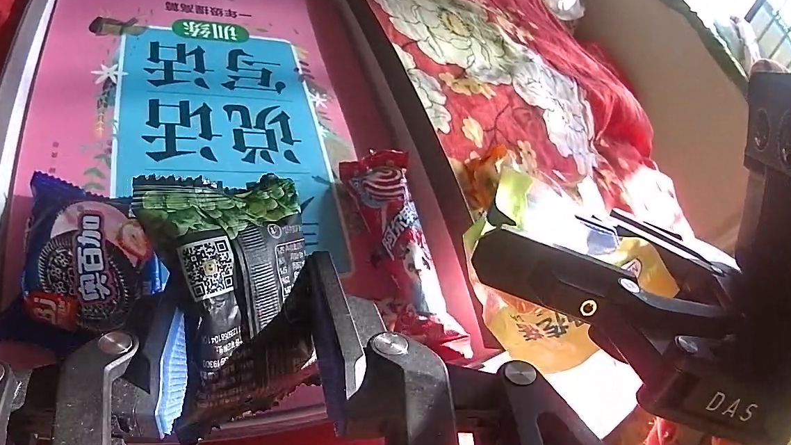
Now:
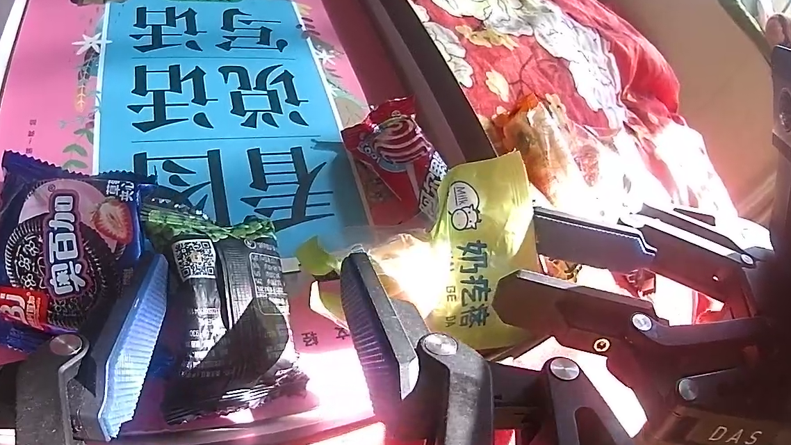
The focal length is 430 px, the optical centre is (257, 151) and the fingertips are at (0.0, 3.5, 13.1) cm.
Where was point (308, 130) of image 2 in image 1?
[300, 167]
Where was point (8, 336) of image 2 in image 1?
[38, 336]
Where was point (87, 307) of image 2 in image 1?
[111, 312]
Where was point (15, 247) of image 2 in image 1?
[47, 258]
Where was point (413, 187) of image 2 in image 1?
[382, 224]
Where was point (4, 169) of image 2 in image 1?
[34, 187]
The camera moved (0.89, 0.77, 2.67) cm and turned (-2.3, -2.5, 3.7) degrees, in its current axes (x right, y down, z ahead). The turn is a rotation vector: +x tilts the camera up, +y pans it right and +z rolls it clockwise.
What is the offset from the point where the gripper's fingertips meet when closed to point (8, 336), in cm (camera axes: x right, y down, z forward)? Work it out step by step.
Match in image 1: (38, 336)
Lens distortion: too large to triangulate
Estimated depth ≈ 11.1 cm
Right of the camera ≈ -7.9 cm
Down from the camera ≈ 5.9 cm
From the fingertips = (right, down, depth) - fingertips = (-7.9, 5.9, 11.1) - (0.0, 3.5, 13.1) = (-7.9, 2.4, -2.0) cm
Between the fingers? no
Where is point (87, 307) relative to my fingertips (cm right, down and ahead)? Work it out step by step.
Match in image 1: (111, 312)
Lens distortion: too large to triangulate
Estimated depth ≈ 11.3 cm
Right of the camera ≈ -5.0 cm
Down from the camera ≈ 4.6 cm
From the fingertips = (right, down, depth) - fingertips = (-5.0, 4.6, 11.3) - (0.0, 3.5, 13.1) = (-5.0, 1.1, -1.8) cm
Between the fingers? maybe
